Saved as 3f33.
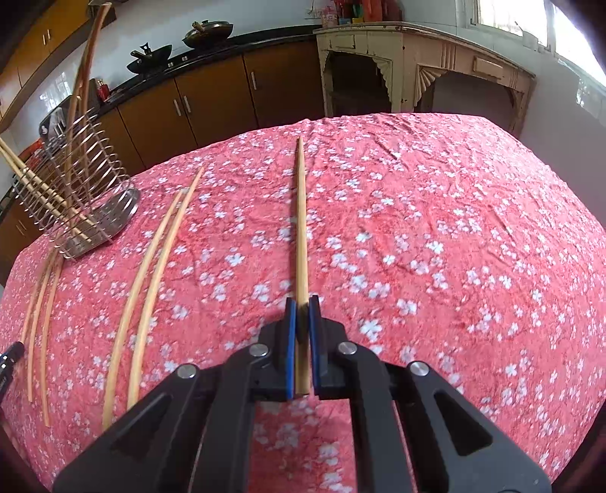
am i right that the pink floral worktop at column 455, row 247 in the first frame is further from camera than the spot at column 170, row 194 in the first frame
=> no
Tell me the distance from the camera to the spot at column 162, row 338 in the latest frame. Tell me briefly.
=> Looks like 12.0 centimetres.
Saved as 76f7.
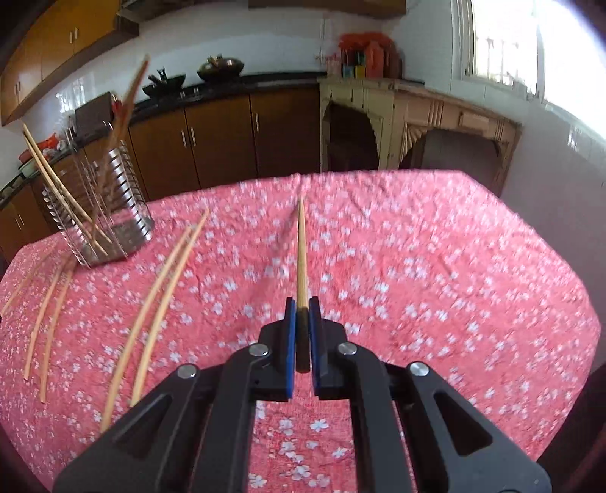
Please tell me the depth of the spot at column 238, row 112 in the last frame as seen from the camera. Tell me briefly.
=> Estimated at 107.8 centimetres.
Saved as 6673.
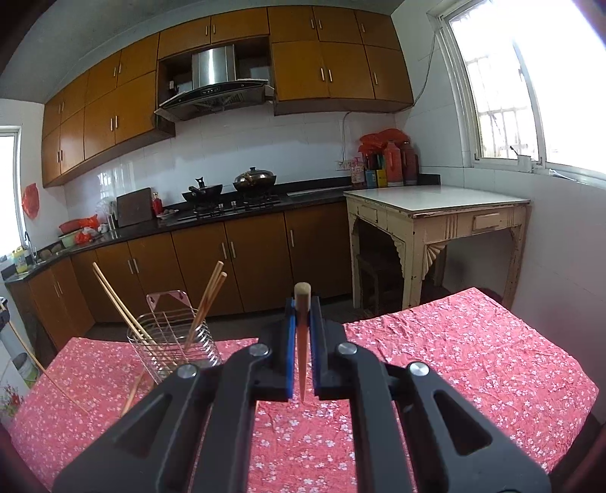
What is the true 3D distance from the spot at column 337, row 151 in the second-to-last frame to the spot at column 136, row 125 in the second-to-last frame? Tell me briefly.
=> Roughly 112.5 centimetres in a straight line.
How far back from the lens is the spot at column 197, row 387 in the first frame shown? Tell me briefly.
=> Close to 6.1 centimetres.
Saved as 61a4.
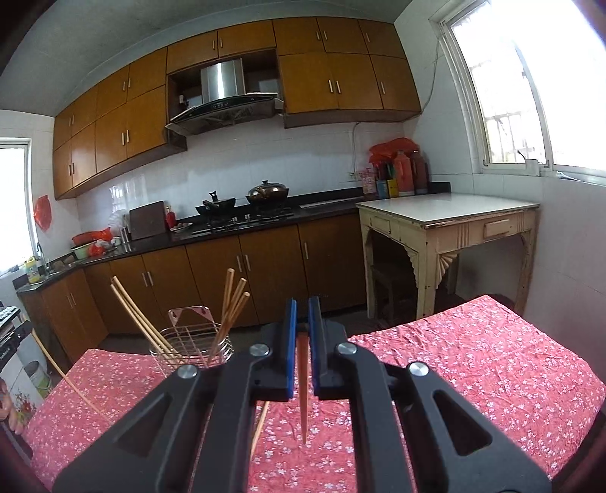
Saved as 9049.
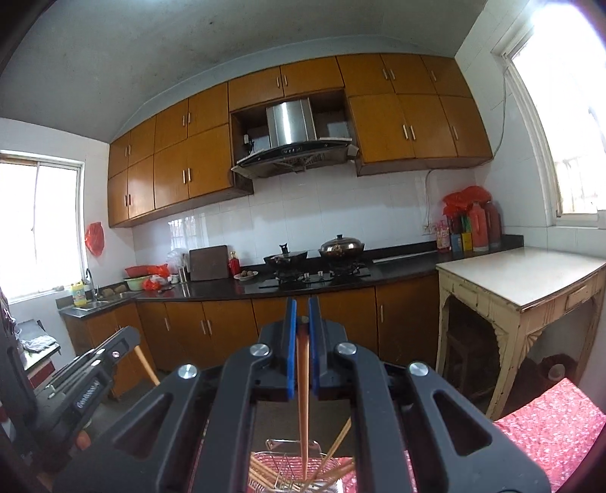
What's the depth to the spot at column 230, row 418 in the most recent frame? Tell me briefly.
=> It's roughly 4.8 centimetres from the lens.
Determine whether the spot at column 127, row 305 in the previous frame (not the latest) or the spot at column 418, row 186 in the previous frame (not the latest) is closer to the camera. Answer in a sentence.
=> It's the spot at column 127, row 305 in the previous frame (not the latest).
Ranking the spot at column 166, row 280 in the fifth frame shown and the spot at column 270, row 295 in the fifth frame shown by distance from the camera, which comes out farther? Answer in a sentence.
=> It would be the spot at column 166, row 280 in the fifth frame shown.
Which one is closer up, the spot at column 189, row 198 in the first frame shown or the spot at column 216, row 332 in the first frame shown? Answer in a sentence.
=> The closer one is the spot at column 216, row 332 in the first frame shown.
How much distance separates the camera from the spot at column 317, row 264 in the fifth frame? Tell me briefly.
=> Somewhere near 171.1 centimetres.
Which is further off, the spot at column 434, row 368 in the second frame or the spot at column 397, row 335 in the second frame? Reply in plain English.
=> Probably the spot at column 397, row 335 in the second frame.
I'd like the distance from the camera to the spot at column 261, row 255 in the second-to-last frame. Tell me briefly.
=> Roughly 141.8 centimetres from the viewpoint.
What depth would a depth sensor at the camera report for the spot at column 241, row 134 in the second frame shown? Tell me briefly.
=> Roughly 116.9 centimetres from the viewpoint.
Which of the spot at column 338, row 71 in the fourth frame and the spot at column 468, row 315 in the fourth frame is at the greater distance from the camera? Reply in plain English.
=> The spot at column 338, row 71 in the fourth frame, by depth.
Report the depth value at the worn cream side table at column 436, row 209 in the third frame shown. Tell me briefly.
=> About 64.0 centimetres.
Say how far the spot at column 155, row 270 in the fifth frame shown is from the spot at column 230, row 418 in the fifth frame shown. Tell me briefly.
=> My estimate is 234.2 centimetres.
